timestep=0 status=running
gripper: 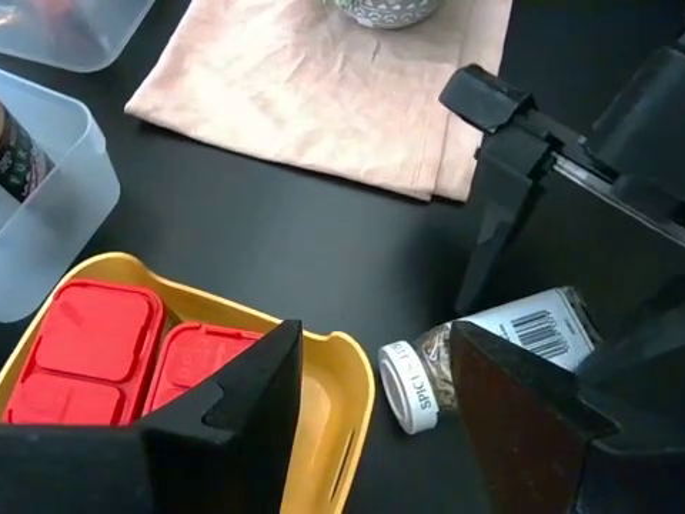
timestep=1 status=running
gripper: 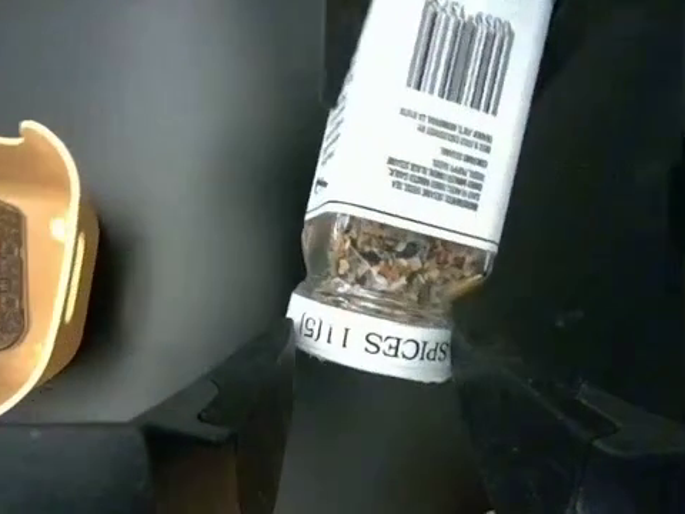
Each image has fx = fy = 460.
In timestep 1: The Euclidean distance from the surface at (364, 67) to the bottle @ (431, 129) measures 20 mm.
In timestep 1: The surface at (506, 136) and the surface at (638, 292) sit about 214 mm from each other.
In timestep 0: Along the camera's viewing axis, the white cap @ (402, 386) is 215 mm out.
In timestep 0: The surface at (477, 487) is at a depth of 239 mm.
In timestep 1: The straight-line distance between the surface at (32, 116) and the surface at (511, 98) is 213 mm.
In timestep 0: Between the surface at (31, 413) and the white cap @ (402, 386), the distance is 153 mm.
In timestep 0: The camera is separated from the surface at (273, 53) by 348 mm.
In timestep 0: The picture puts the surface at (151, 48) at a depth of 351 mm.
